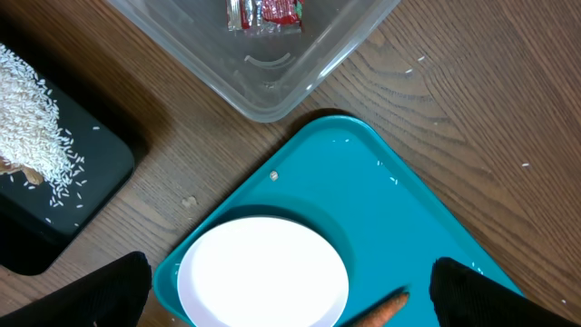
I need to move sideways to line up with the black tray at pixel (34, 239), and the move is 10.7 inches left.
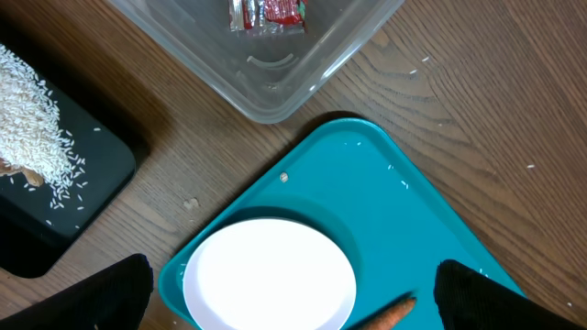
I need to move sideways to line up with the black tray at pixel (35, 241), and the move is 10.7 inches left.
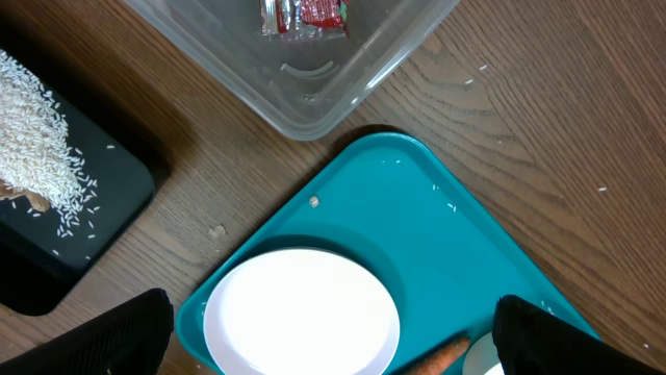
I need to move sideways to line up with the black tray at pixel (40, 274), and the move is 10.9 inches left.
